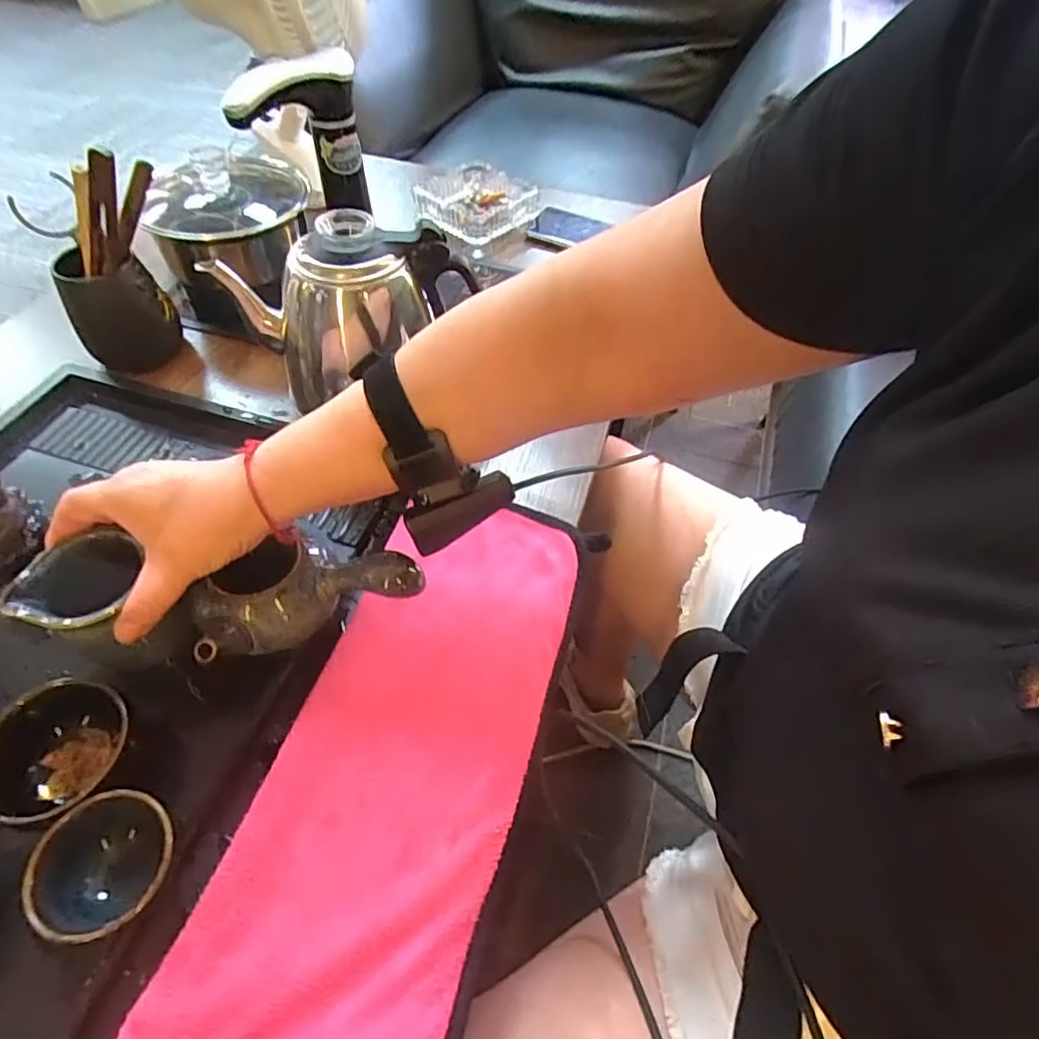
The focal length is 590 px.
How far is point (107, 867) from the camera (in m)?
0.272
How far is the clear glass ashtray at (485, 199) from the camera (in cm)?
72.1
